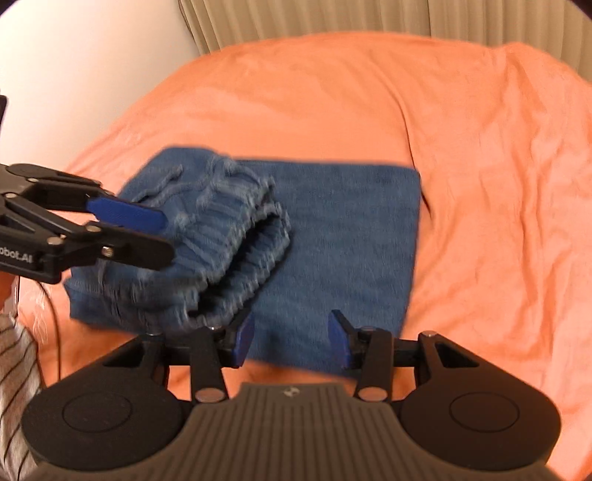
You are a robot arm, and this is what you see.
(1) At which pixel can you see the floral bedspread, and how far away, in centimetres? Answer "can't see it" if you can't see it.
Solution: can't see it
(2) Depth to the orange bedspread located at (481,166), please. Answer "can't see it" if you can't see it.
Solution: 28.2cm
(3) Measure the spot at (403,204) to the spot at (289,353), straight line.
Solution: 18.5cm
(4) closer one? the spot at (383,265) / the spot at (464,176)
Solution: the spot at (383,265)
